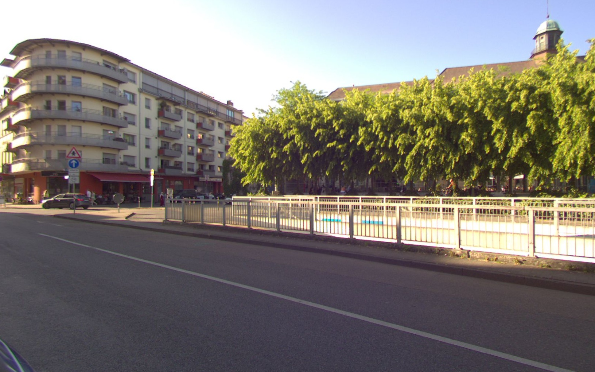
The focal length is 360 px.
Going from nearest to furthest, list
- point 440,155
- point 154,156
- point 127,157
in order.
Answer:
point 440,155
point 127,157
point 154,156

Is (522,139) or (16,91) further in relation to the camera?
(16,91)

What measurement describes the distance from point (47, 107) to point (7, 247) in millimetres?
40014

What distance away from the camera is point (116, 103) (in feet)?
149

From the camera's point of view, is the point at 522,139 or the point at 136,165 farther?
the point at 136,165

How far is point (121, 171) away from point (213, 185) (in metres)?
25.0

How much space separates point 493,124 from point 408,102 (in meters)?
5.51

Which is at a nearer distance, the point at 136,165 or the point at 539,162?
the point at 539,162

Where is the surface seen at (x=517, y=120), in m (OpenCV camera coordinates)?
(10.41, -3.00, 16.93)

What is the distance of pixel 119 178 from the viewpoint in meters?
46.5

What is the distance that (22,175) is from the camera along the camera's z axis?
4673 cm

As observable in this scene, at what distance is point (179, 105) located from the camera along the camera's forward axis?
57.7 metres

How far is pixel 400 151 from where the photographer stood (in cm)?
2045

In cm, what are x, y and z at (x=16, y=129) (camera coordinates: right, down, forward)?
(-3625, -716, 4765)

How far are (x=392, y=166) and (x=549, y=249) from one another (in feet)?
39.6

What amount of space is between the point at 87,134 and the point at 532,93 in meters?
44.8

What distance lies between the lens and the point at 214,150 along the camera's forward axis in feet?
230

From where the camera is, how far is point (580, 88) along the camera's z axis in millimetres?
14685

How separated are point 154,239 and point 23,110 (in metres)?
46.5

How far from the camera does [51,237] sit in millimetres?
12501

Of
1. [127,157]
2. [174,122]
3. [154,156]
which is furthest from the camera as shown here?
[174,122]

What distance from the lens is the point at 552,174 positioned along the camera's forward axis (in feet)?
52.1

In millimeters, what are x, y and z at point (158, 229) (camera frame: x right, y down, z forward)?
(-5528, 1674, 14632)
